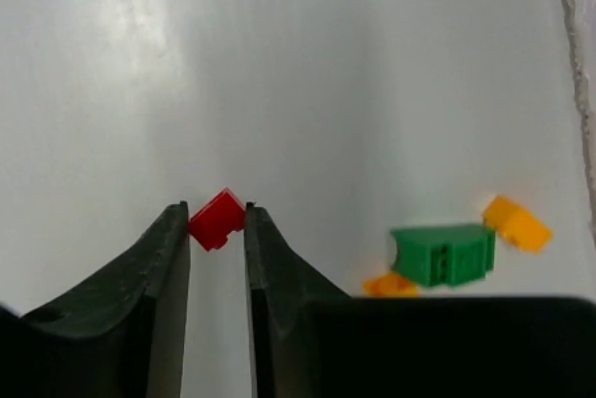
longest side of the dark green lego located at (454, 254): 33 millimetres.
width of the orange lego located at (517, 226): 13 millimetres.
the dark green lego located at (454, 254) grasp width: 20 millimetres.
